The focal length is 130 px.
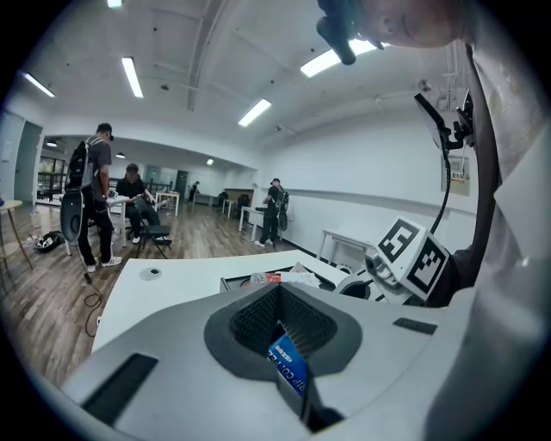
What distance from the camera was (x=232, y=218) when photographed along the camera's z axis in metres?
5.272

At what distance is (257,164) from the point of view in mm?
4442

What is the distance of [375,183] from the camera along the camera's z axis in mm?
1863

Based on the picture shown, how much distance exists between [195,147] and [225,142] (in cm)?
92.1

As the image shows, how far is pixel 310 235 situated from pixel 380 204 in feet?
5.271

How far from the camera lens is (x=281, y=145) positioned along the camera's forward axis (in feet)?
12.382

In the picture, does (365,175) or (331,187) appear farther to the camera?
(331,187)

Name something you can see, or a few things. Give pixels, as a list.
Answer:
- blue packet (289, 365)

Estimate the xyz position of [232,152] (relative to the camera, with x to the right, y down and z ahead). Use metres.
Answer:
(-1.473, -2.160, 3.813)

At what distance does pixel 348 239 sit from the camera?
1.688m

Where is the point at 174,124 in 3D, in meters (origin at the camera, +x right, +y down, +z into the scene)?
(-2.890, -2.645, 2.587)

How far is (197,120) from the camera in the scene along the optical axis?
9.614 feet

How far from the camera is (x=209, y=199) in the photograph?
5.730m

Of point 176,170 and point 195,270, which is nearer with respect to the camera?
point 195,270

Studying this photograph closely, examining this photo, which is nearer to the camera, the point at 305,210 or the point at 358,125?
the point at 358,125

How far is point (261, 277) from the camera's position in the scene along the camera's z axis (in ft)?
0.905

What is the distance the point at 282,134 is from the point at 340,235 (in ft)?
11.115

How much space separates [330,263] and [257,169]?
3.789 metres
